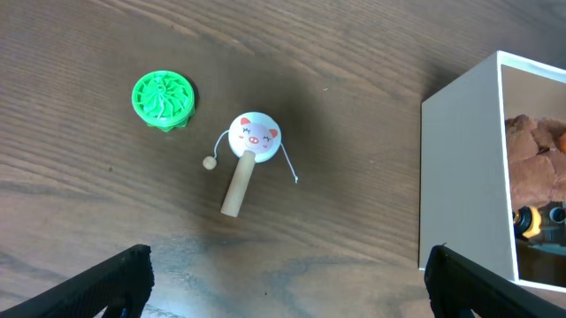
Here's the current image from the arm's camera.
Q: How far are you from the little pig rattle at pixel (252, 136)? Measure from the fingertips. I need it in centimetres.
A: 18.6
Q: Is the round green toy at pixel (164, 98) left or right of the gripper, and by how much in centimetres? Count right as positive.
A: -10.4
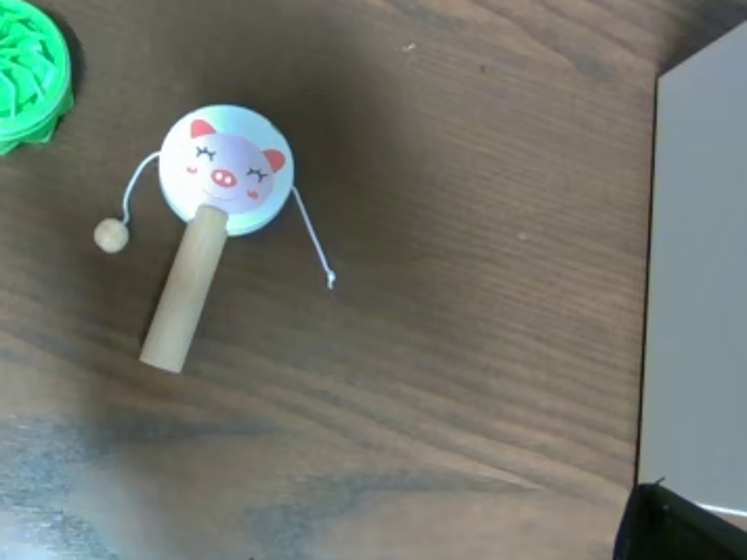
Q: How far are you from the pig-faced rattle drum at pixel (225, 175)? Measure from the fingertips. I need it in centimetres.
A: 17.2
